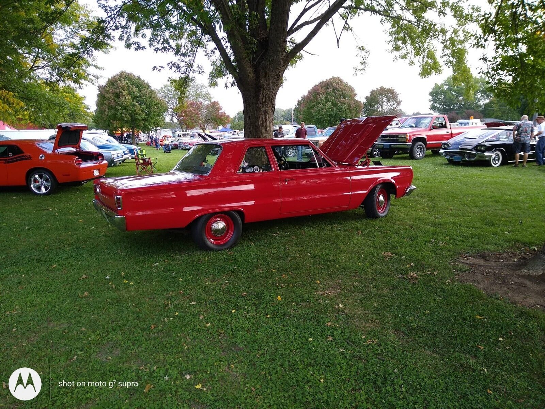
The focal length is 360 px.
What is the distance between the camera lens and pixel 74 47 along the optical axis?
8.61m

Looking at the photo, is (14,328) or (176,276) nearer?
(14,328)

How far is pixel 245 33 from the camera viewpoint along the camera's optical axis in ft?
23.9

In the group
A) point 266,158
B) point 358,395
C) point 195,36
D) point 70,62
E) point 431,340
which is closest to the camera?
point 358,395

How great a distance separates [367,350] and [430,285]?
1.49m

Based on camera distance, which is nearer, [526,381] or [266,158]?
[526,381]

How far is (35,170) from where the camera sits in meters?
9.35

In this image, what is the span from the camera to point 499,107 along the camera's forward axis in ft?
216

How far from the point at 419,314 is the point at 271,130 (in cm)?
552

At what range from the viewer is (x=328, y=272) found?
4406 mm

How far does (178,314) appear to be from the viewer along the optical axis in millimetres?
3486

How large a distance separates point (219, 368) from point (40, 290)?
2491mm

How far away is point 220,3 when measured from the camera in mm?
6688

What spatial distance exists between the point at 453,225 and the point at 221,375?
5.00 m

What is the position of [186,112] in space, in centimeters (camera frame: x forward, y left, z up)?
(6600, 1568, 1667)

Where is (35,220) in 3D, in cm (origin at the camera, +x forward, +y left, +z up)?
(698, 455, -30)

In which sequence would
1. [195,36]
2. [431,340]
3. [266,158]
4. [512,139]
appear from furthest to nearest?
[512,139]
[195,36]
[266,158]
[431,340]

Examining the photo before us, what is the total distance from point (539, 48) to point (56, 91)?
36.3ft

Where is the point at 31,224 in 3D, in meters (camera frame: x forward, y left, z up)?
(6.67, 4.42, -0.37)

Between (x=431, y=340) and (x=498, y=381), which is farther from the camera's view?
(x=431, y=340)

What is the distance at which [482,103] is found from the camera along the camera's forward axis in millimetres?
73938

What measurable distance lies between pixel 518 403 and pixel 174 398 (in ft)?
7.44

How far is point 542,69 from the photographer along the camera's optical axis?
4.30 metres
